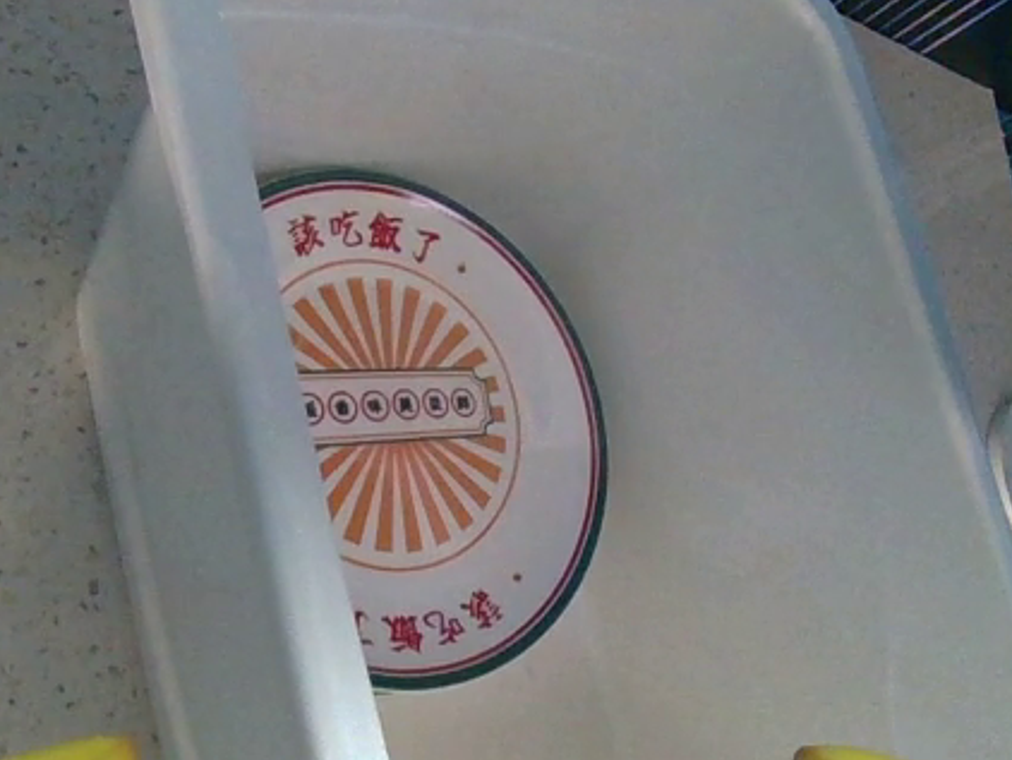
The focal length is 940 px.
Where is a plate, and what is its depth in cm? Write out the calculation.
Location: (444, 380)
Endpoints: (396, 177), (512, 657)
Size in the image = sqrt((512 - 396)^2 + (657 - 177)^2) = 494 px
True size ≈ 17.6 cm
Distance from the camera = focal length * true size / size in the image = 940 * 17.6 / 494 = 33.5 cm
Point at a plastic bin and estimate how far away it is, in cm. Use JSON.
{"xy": [583, 58], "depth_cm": 29.9}
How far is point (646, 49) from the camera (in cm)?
29.9
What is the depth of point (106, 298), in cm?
26.9
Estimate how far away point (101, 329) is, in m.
0.280
